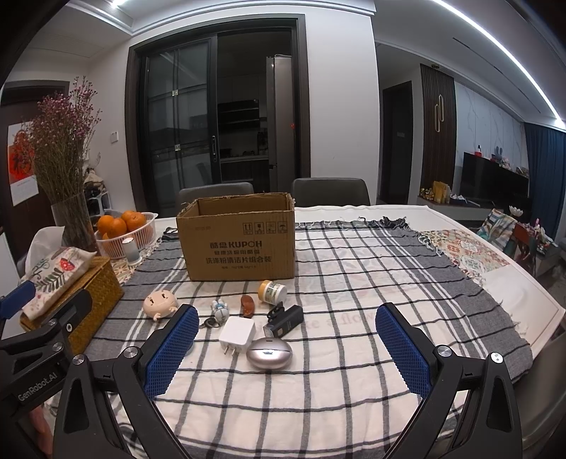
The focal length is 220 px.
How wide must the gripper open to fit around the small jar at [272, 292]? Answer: 48 millimetres
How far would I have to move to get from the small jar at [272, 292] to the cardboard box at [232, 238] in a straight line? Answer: 126 millimetres
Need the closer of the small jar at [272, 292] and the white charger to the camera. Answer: The white charger
